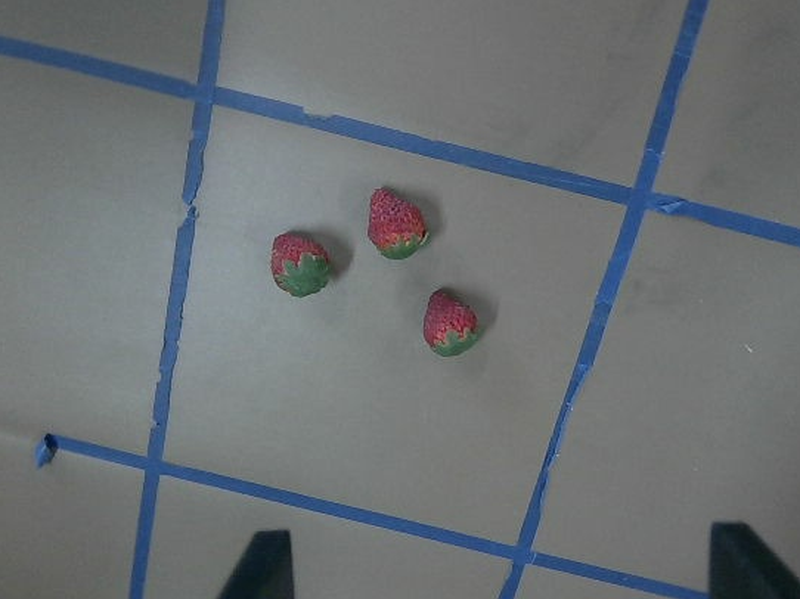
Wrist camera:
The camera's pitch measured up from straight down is 18 deg.
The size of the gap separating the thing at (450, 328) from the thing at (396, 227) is 0.030 metres.
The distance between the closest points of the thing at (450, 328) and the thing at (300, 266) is 0.056 metres.
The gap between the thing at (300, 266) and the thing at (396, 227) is 0.027 metres.
